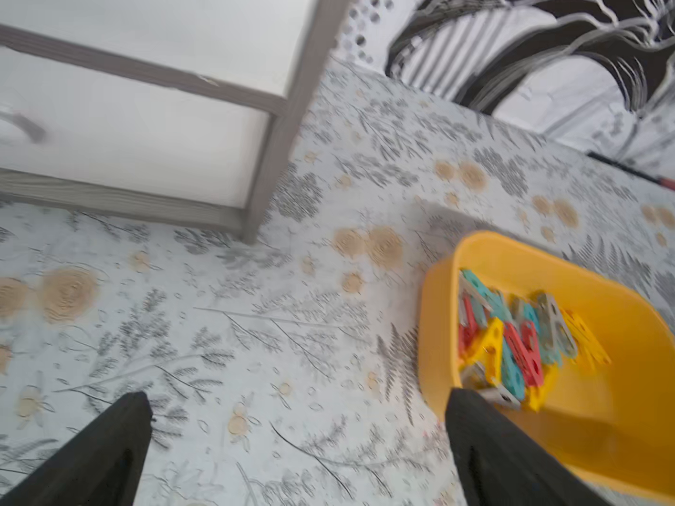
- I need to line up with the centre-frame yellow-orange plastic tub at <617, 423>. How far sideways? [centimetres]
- Should be 32.7cm to the right.
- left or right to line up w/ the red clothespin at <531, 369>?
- Going by the photo, right.
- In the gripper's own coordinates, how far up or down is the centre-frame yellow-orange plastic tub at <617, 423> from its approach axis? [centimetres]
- It's 22.8cm down in the gripper's frame.
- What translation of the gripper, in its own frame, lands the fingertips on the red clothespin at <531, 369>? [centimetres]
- You'd move 22.3cm to the right, 16.2cm down and 14.4cm forward.
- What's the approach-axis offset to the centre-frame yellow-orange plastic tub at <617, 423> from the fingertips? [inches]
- Around 5.4in to go.
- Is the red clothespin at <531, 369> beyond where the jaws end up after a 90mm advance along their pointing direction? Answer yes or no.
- Yes
